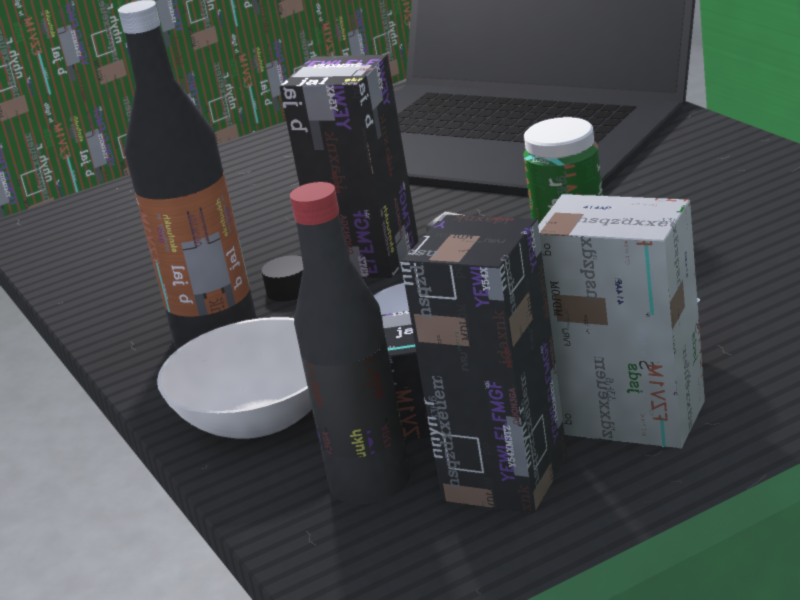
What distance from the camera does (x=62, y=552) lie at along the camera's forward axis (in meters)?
2.70

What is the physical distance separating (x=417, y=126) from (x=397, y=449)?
672mm

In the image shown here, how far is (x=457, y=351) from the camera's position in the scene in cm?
100.1

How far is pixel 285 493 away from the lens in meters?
1.11

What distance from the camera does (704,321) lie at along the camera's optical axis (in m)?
1.24

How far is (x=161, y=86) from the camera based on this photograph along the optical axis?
1225 millimetres

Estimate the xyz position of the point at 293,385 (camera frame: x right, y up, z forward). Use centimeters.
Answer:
(-8.6, -6.9, 123.6)

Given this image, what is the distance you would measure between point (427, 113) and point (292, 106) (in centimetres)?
39.5

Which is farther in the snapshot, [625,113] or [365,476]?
[625,113]

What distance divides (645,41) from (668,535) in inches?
43.25

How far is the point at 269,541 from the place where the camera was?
3.485 feet

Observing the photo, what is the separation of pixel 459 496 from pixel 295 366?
235mm

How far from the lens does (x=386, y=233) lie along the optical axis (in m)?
1.38

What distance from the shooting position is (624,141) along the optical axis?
155.6cm

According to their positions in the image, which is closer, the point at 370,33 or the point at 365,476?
the point at 365,476

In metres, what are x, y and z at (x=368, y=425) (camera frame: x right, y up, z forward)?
(-0.022, -0.087, 1.055)
